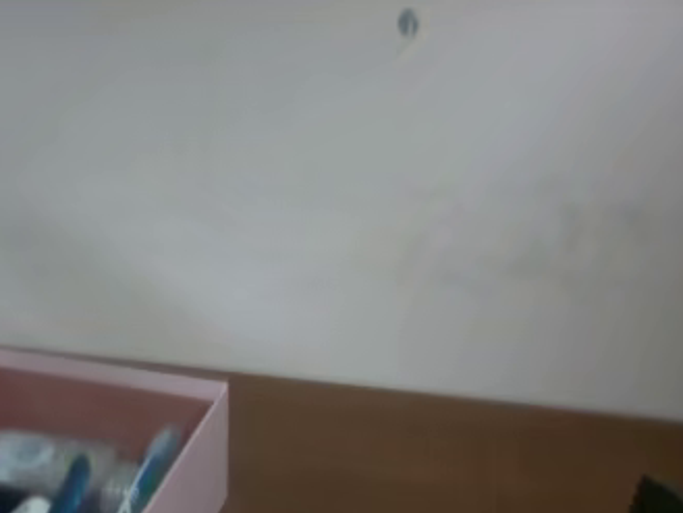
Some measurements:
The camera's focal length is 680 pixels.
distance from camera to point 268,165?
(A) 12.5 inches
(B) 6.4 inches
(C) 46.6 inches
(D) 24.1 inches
(D)

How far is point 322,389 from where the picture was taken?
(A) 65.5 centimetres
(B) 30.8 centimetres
(A)

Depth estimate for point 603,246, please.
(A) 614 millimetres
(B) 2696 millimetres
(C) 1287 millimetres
(A)

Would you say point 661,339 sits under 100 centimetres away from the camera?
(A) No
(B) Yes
(B)

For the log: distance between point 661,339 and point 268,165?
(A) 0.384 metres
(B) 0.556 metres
(A)

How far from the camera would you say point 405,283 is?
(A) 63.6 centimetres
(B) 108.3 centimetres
(A)

